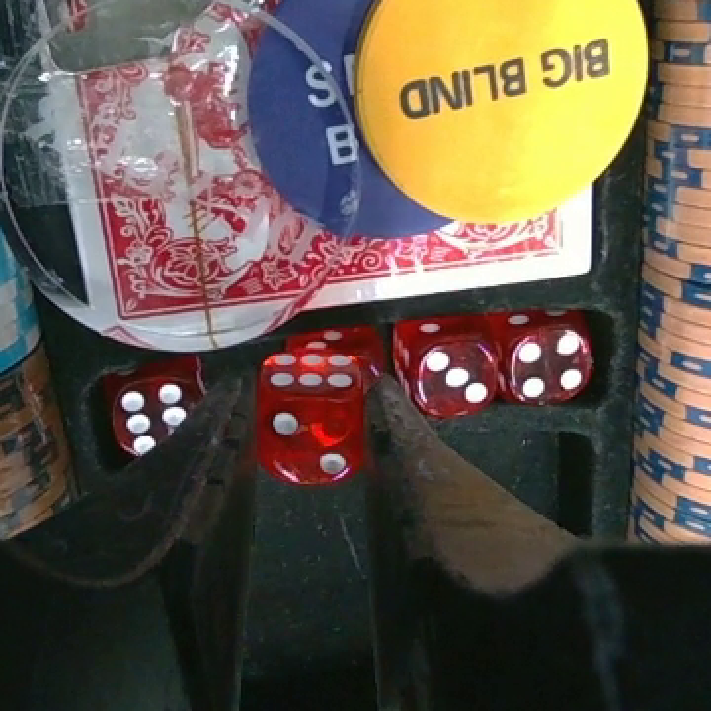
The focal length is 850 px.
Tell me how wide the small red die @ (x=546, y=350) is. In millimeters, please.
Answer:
Close to 18 millimetres.
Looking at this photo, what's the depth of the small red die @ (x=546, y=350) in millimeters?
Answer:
The camera is 163 millimetres from the small red die @ (x=546, y=350).
